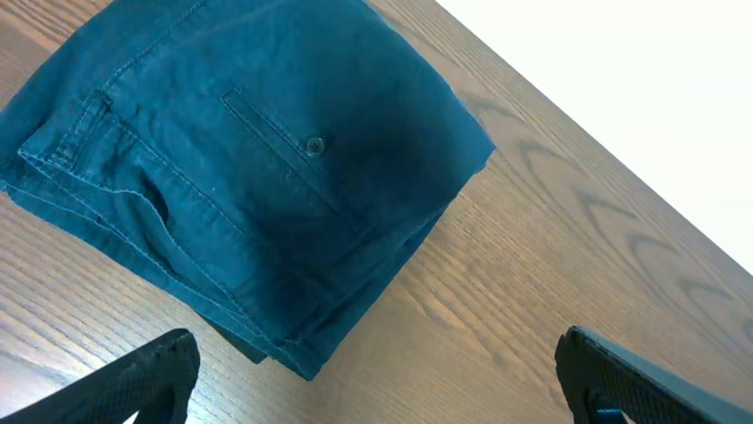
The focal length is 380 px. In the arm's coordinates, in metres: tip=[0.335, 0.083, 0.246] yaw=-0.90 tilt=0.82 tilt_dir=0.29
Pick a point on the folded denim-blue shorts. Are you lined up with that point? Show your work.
Folded denim-blue shorts: pixel (260, 166)
Going straight down, the gripper lands at: (275, 333)
Gap right in the image ≈ -0.023 m
Gap up in the image ≈ 0.109 m
Image right, in the arm's axes = (cos(yaw), sin(yaw)) = (cos(-0.90), sin(-0.90)) = (0.622, -0.783)
Image up, in the arm's axes = (-sin(yaw), cos(yaw)) = (0.783, 0.622)
Move = gap right · image right + gap up · image up = -0.023 · (0.622, -0.783) + 0.109 · (0.783, 0.622) = (0.071, 0.086) m
Target = tip + move = (0.335, 0.083) + (0.071, 0.086) = (0.406, 0.169) m
Distance to move = √(0.071² + 0.086²) = 0.112 m
Lined up (within 0.02 m)? 0.112 ≥ 0.02, so no
